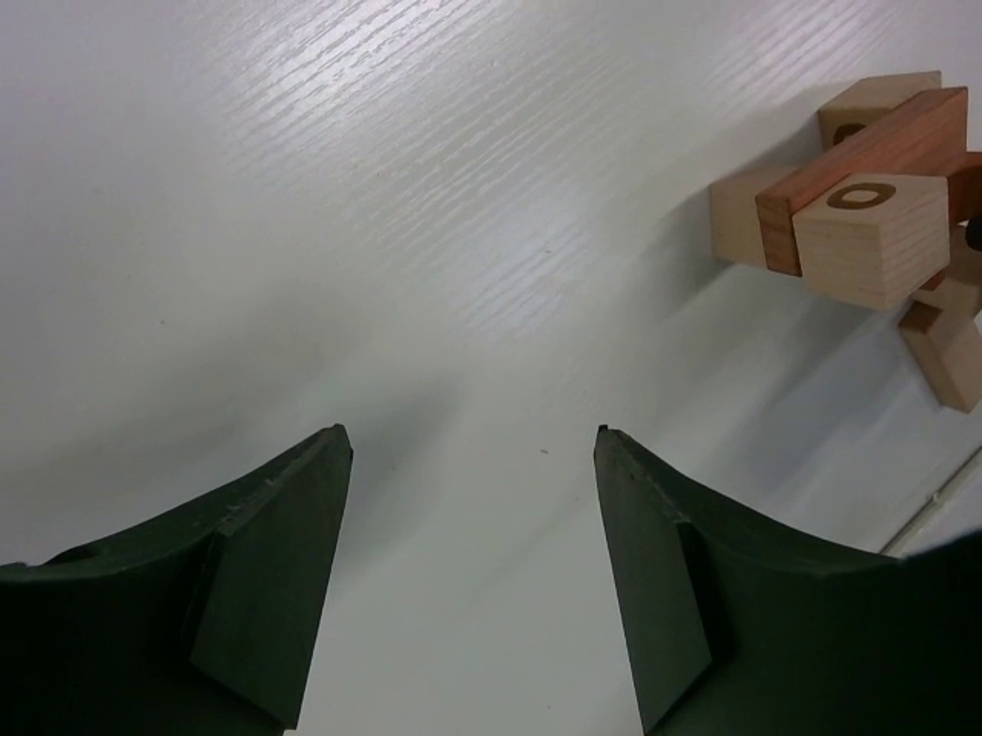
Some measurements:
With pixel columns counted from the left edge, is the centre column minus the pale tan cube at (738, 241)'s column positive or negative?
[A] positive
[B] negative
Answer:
B
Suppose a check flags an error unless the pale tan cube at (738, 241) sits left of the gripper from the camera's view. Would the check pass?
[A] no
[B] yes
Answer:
A
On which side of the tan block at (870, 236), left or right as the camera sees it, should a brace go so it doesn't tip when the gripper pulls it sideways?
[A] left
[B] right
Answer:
A
